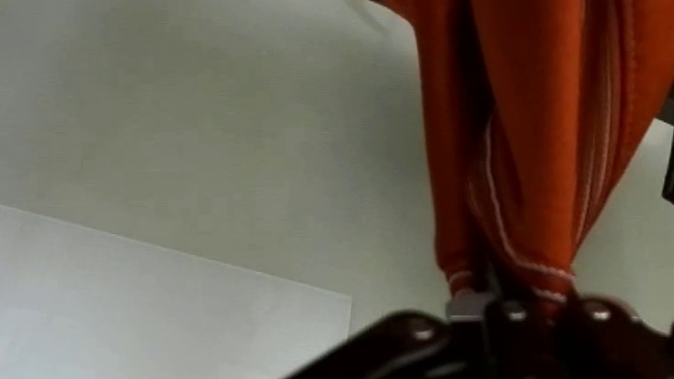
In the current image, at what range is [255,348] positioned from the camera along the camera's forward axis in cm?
102.8

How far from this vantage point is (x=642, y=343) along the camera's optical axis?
11.1cm

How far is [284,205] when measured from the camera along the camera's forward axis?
3.887ft

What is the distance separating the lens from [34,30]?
47.28 inches

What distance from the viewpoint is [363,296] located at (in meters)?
1.140

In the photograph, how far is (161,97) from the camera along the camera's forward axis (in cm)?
121.6

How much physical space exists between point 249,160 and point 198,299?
28.3cm

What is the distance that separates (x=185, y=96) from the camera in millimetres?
1236

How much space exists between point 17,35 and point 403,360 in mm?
1235

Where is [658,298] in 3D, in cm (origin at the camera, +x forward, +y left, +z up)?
(138.5, -69.3, -23.5)

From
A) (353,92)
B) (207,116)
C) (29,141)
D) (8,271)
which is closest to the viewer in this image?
(8,271)

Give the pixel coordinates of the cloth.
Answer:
(525, 61)

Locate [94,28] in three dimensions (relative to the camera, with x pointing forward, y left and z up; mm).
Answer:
(1249, 431, 287)

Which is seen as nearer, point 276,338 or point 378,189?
point 276,338

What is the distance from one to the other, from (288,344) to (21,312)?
374 mm

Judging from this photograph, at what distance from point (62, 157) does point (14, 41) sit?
238 millimetres

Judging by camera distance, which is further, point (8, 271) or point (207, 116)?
point (207, 116)

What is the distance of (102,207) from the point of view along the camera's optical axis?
1068 mm
